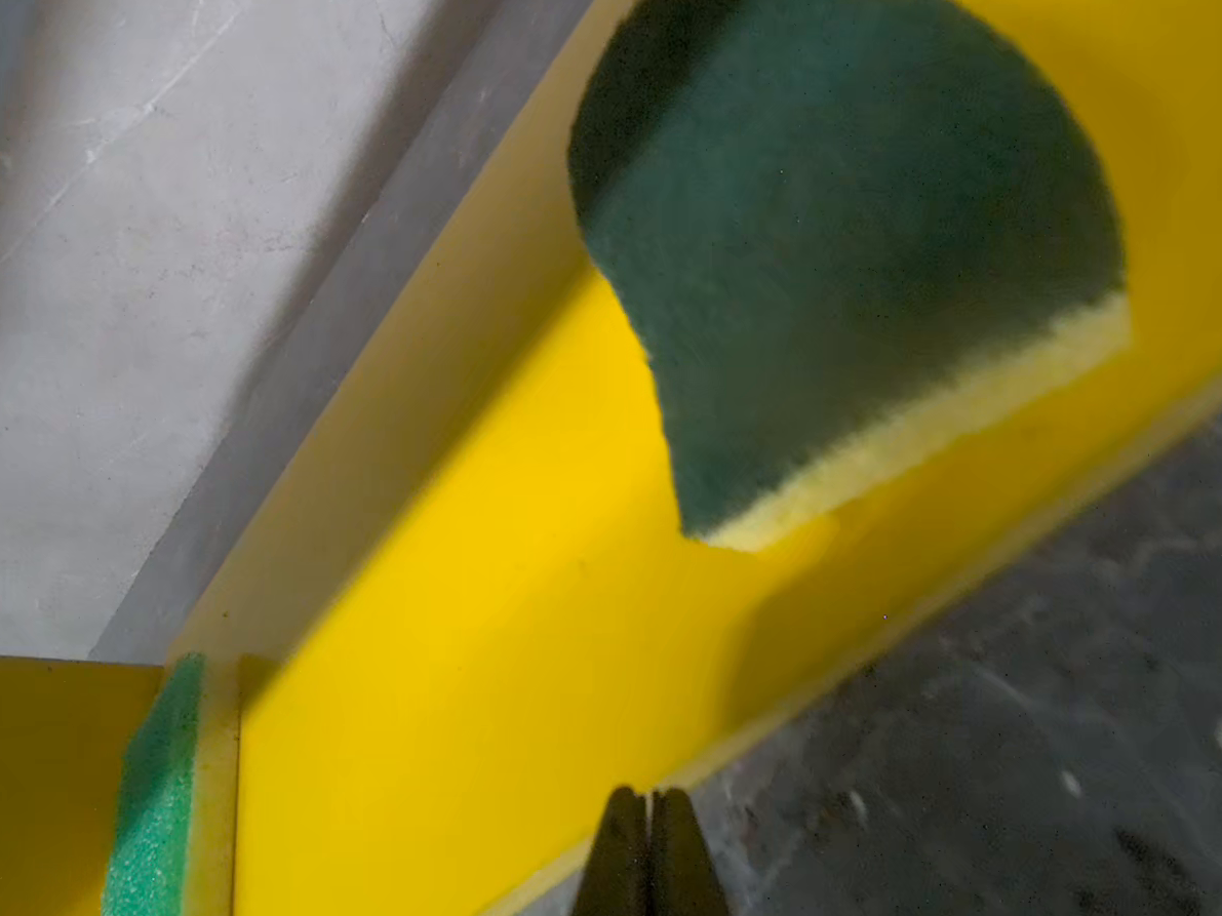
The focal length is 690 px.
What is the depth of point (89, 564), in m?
0.553
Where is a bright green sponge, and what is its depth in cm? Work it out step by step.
Location: (845, 210)
Edge pixels: (610, 284), (1026, 61)
Apparent size = sqrt((1026 - 610)^2 + (284 - 61)^2) = 472 px
Real size: about 7.0 cm
Depth = focal length * real size / apparent size = 690 * 7.0 / 472 = 10.2 cm
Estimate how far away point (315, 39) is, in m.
0.334
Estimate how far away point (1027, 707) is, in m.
0.095
